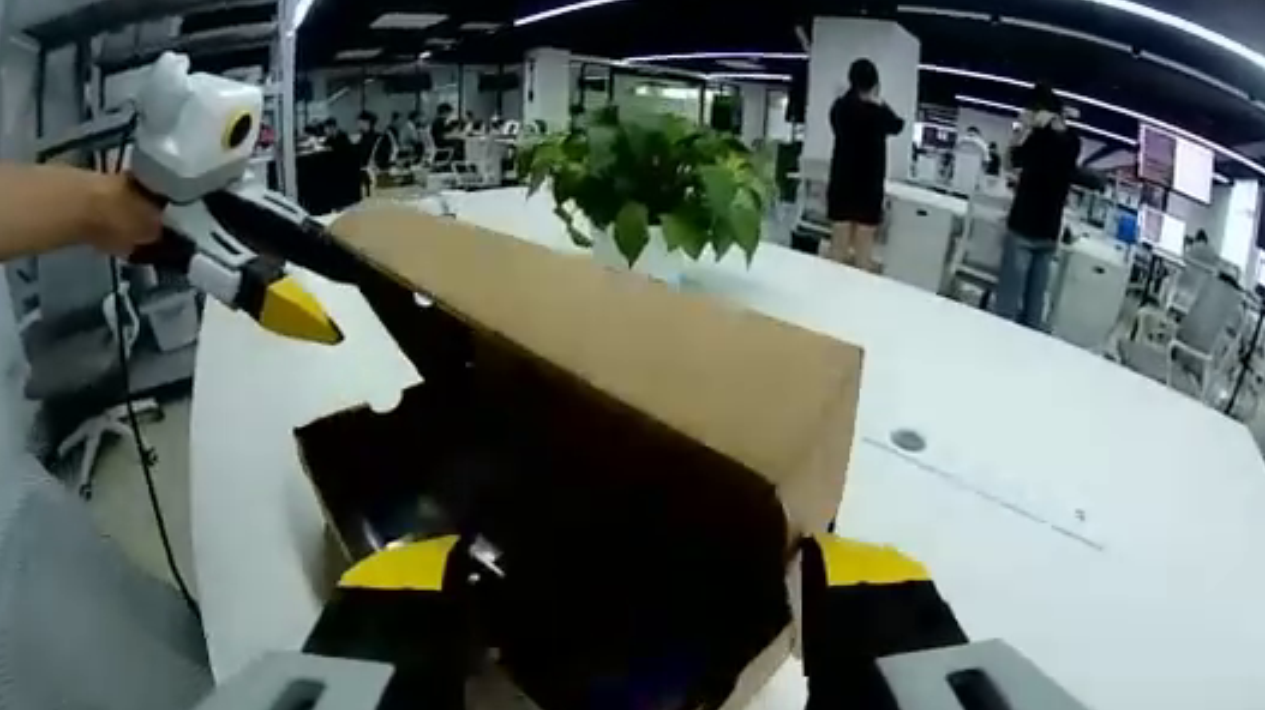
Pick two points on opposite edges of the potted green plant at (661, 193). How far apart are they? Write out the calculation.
Actual span ≈ 35.2 cm
Opposite edges: (529, 148), (760, 228)
Span in pixels = √((760 − 529)² + (228 − 148)²) = 244 px
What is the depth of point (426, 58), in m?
5.61
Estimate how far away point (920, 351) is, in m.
0.65
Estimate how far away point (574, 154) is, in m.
0.68
